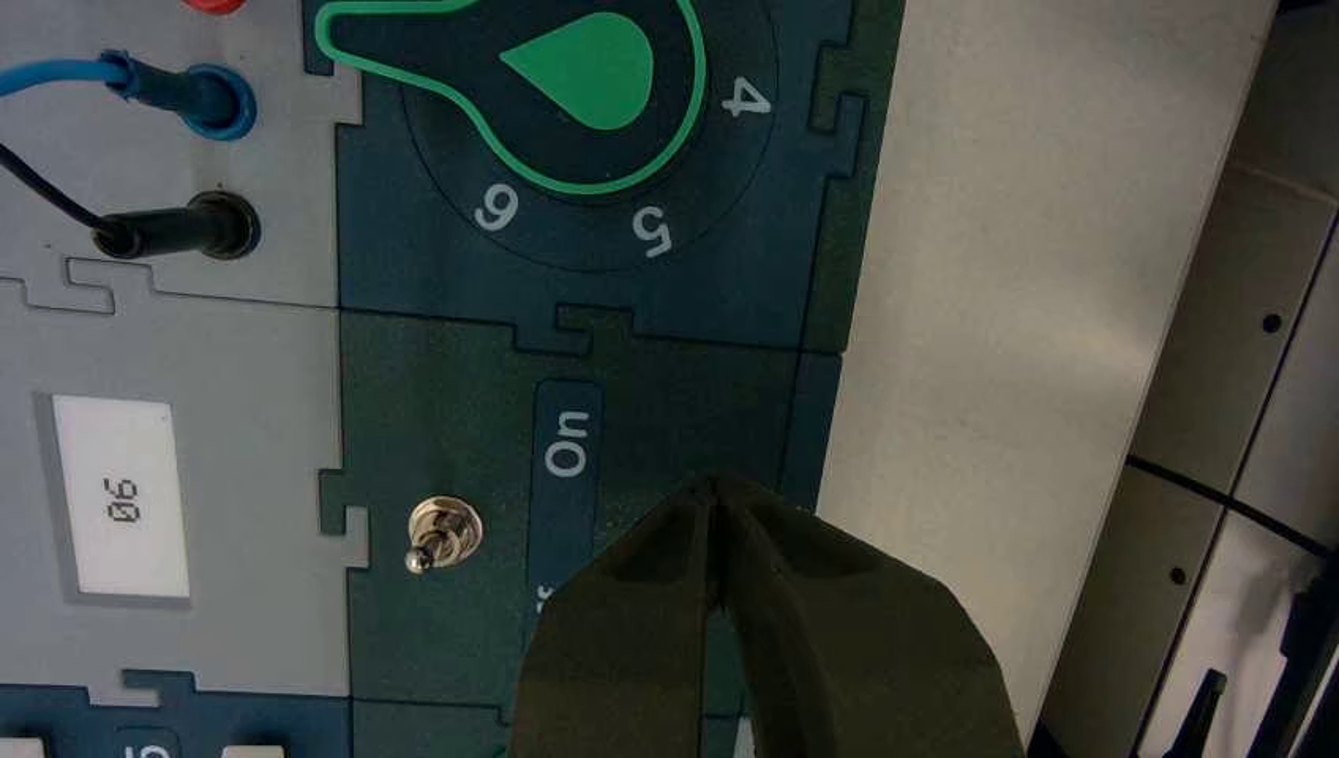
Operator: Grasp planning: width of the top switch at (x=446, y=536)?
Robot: I'd put it at 17 millimeters.
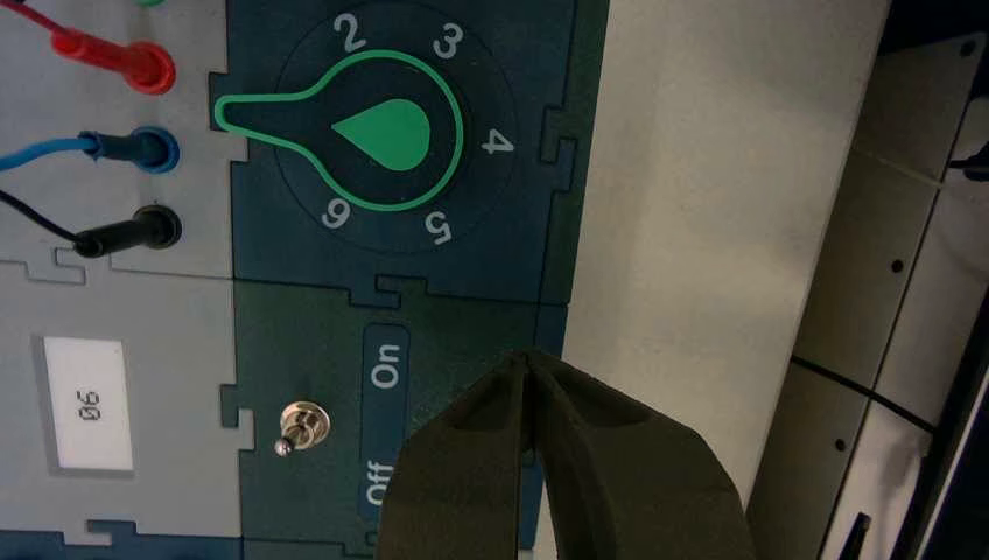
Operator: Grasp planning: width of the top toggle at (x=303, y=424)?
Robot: I'd put it at 17 millimeters.
